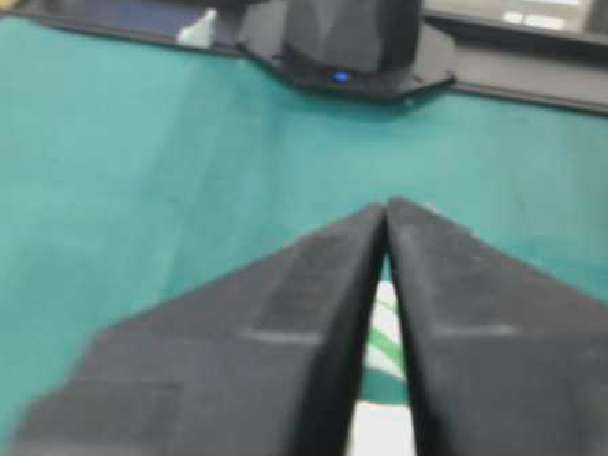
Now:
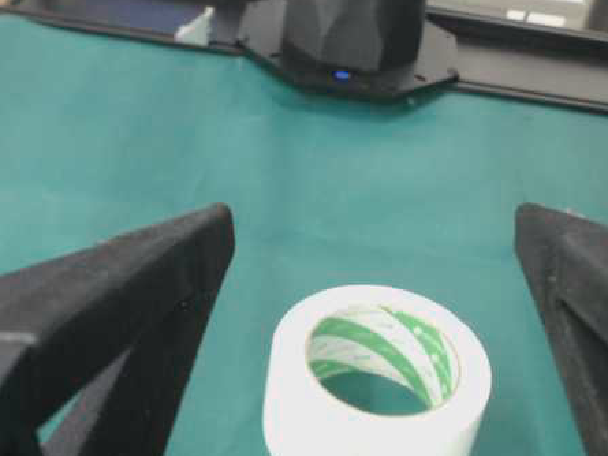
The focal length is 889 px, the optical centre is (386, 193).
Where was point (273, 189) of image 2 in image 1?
[274, 188]
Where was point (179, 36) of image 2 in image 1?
[181, 38]
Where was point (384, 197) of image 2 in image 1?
[382, 196]
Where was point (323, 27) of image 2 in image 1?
[322, 29]
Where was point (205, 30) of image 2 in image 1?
[207, 33]
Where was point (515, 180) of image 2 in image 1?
[511, 180]
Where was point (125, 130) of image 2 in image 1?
[128, 130]
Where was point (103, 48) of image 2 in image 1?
[106, 50]
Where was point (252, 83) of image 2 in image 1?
[252, 85]
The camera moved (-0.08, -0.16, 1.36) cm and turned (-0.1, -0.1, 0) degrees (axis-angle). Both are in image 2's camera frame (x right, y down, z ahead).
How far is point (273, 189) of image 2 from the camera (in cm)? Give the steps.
Match in image 1: (274, 188)
Lens distortion: small
Without the rotation = (274, 188) rotated by (0.1, 0.1, 0) degrees = (276, 186)
Disparity in x = 276 - 273 = 3 px, too small to triangulate
Depth ~ 62.3 cm
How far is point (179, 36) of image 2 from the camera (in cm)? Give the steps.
Match in image 1: (181, 38)
Lens distortion: small
Without the rotation = (181, 38) rotated by (0.1, 0.1, 0) degrees = (183, 36)
Disparity in x = 183 - 179 = 4 px, too small to triangulate
Depth ~ 77.9 cm
